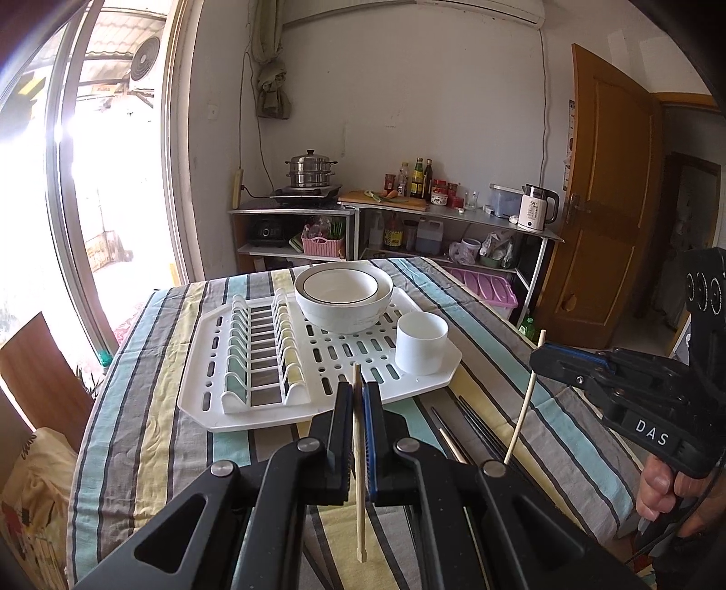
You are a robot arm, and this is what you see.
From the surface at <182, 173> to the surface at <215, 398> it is 1279 mm.
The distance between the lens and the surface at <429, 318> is 385 mm.
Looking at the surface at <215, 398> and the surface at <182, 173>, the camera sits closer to the surface at <215, 398>.
